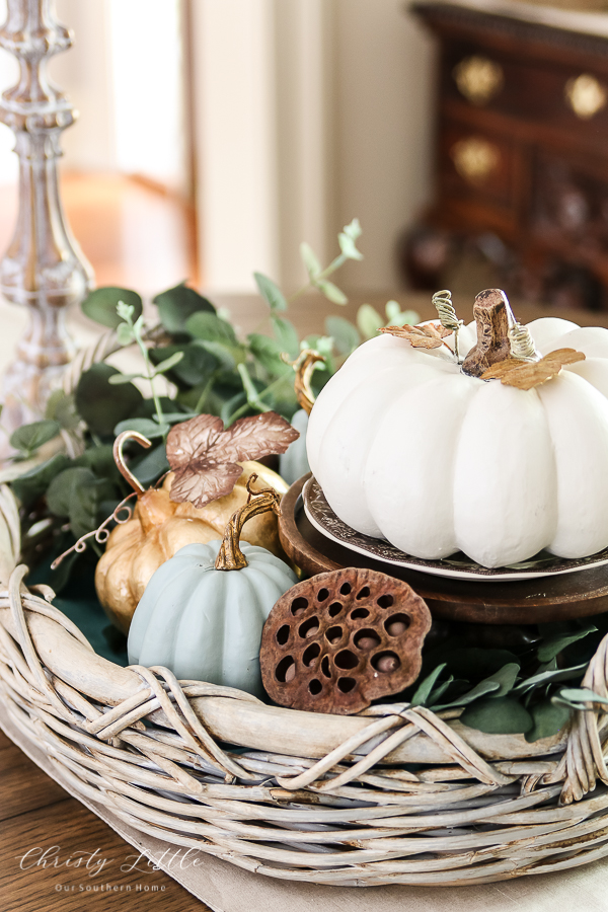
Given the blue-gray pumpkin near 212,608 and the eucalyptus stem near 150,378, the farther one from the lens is the eucalyptus stem.
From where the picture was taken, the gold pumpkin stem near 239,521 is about 30.1 inches away.
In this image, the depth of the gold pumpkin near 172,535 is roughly 32.6 inches.
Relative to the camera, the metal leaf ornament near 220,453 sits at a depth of 32.7 inches.
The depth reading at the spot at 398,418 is 28.7 inches.
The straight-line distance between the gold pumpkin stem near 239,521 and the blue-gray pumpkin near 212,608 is 1.9 inches.
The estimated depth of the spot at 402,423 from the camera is 28.5 inches.
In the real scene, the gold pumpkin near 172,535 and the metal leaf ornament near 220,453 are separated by 2.1 inches, point to point.
